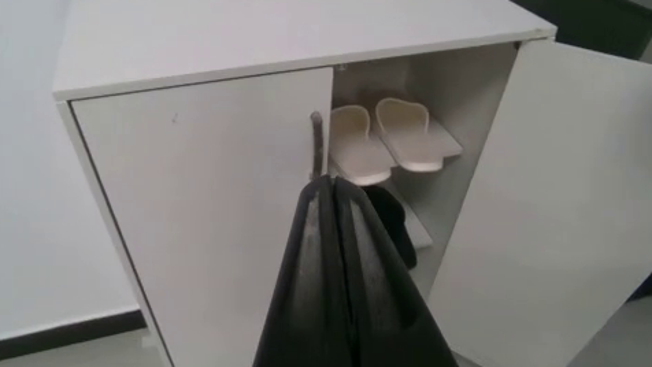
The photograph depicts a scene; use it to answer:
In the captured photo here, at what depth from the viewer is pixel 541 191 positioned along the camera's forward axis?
63.9cm

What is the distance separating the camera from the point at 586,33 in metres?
0.666

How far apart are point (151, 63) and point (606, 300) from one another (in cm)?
70.0

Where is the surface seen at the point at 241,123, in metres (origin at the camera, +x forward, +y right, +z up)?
(0.465, -0.088, 0.062)

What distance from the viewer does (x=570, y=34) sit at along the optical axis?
2.261 feet

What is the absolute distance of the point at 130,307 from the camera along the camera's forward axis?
3.335 ft

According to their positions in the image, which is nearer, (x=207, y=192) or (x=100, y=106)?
(x=100, y=106)

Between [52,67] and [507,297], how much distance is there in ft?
2.647

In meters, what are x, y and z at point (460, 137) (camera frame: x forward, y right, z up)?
(0.723, 0.210, 0.071)

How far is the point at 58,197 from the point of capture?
0.771 m

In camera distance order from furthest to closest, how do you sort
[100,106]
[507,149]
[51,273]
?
[51,273]
[507,149]
[100,106]

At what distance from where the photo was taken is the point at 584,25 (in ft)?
2.187

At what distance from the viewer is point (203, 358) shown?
73.2cm

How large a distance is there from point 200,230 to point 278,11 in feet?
0.902

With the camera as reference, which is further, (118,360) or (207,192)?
(118,360)

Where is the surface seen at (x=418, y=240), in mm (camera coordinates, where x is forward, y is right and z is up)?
(870, 176, -110)

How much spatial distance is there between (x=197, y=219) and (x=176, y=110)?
0.151 m

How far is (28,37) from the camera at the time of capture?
23.86 inches

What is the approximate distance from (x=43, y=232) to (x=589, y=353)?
1.308 meters

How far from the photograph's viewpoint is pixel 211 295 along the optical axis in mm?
628

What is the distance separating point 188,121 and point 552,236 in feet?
1.764

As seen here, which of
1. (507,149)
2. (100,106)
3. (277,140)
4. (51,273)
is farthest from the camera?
(51,273)

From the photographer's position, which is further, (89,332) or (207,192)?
(89,332)
